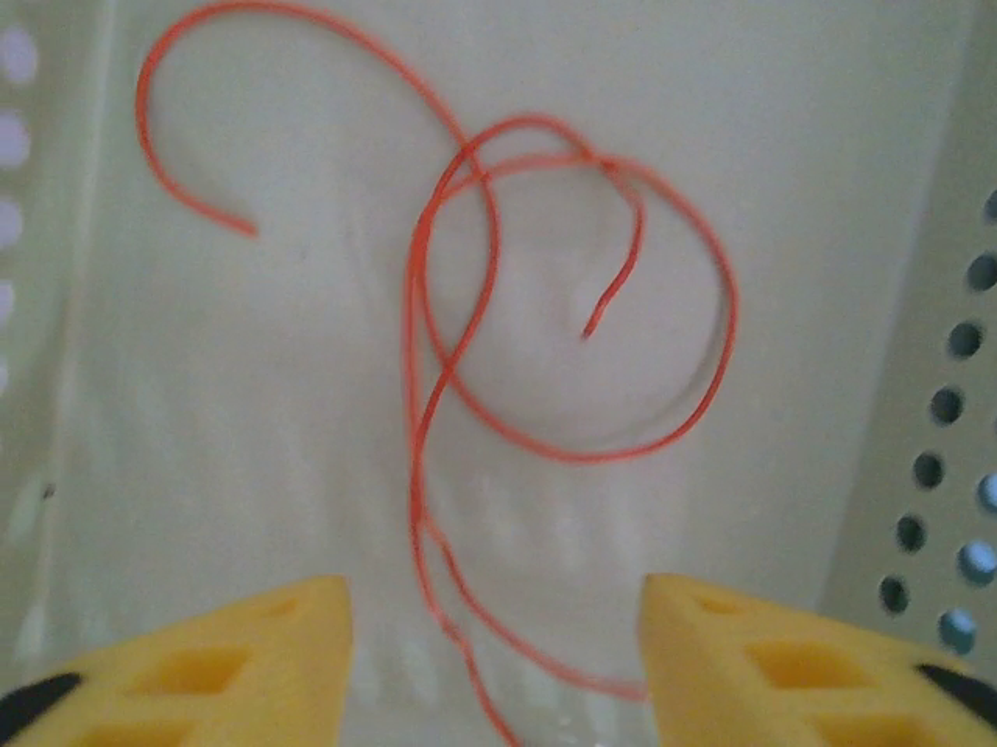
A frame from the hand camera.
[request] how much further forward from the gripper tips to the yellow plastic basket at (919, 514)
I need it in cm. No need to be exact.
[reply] Around 4 centimetres to go.
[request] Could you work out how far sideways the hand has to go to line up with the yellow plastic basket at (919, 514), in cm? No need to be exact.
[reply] 10 centimetres to the right, approximately.
